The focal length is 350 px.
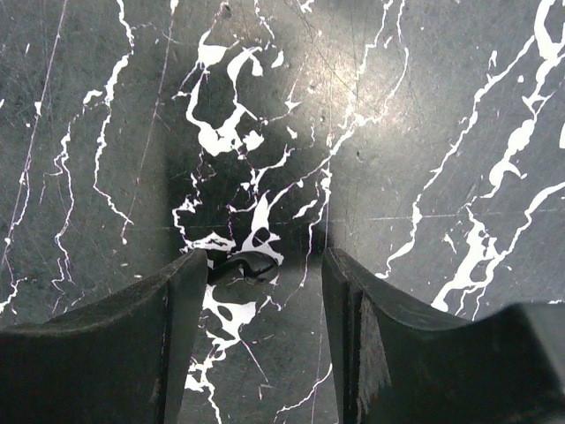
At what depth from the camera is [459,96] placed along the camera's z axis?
0.14m

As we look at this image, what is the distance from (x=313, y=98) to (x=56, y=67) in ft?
0.30

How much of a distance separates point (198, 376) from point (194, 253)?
3.26 inches

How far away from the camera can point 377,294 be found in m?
0.09

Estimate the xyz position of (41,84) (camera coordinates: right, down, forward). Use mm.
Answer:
(-87, -47, 123)

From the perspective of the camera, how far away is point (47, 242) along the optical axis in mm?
146

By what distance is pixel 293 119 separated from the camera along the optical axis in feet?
0.44

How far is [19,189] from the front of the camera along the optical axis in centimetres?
13.7

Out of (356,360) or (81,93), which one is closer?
(356,360)

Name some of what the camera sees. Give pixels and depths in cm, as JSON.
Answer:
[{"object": "black earbud", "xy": [240, 264], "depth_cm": 15.5}]

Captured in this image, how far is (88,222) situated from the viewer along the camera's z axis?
0.14m

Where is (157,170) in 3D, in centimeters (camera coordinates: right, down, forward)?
(-5.0, -1.8, 13.8)

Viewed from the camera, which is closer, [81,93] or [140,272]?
[81,93]

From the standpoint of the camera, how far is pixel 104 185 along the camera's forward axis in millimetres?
138

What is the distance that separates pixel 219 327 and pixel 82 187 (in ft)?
0.28

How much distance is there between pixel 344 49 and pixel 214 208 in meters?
0.08

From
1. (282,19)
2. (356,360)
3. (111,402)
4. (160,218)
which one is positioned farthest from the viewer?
(160,218)

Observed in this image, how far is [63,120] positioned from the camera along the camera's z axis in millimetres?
128
